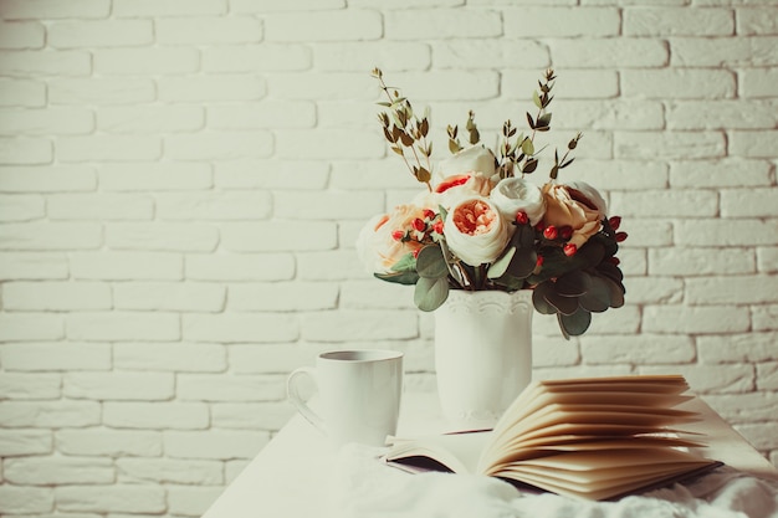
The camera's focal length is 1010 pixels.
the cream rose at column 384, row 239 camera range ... 1.077 meters.
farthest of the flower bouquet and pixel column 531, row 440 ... The flower bouquet.
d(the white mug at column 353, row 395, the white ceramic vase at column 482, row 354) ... 0.161 meters.
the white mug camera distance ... 1.017 meters.
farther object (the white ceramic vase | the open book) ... The white ceramic vase.
